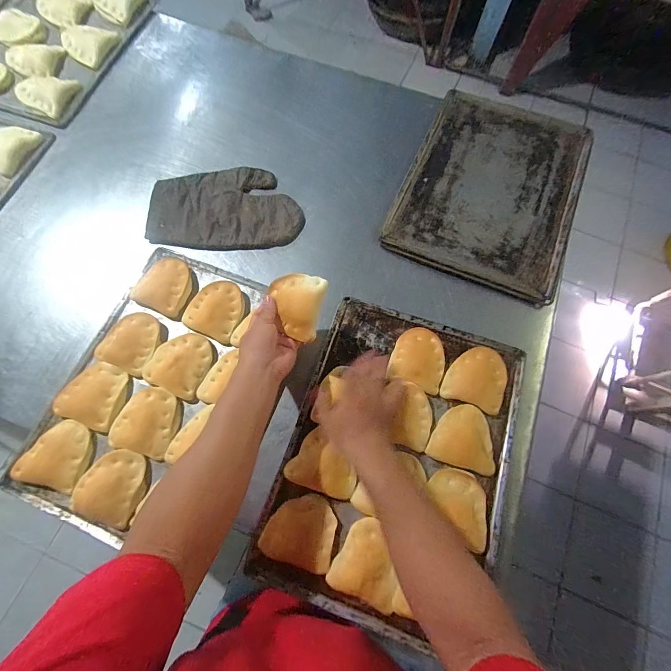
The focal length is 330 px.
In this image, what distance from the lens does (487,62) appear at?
6.957ft

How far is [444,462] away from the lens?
50.5 centimetres

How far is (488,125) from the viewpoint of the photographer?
756 mm

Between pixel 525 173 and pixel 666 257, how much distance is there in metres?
1.512

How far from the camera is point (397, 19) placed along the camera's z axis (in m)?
2.046

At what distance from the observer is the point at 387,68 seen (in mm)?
2181

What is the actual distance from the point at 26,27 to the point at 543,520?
2.278 m

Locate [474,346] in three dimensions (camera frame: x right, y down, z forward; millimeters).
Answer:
(238, 18, 572)

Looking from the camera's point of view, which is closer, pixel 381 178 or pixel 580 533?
pixel 381 178

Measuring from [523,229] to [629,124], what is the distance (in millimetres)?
2230

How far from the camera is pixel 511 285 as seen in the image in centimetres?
61.7

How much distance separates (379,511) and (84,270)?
65.3 cm

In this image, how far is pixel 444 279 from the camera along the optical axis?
62.6 centimetres

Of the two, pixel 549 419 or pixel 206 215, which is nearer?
pixel 206 215

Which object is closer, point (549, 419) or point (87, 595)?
point (87, 595)

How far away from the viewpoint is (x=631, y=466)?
1339mm

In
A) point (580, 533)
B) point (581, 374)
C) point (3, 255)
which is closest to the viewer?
point (3, 255)

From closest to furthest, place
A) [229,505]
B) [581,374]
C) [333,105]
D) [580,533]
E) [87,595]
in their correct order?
[87,595]
[229,505]
[333,105]
[580,533]
[581,374]

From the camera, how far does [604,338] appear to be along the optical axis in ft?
4.909

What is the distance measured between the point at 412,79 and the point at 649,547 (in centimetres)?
267.1

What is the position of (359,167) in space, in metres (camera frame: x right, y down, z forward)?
(0.051, -0.361, 0.714)

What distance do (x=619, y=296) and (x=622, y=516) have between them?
3.100ft

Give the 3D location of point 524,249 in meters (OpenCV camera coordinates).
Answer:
(0.363, -0.166, 0.640)
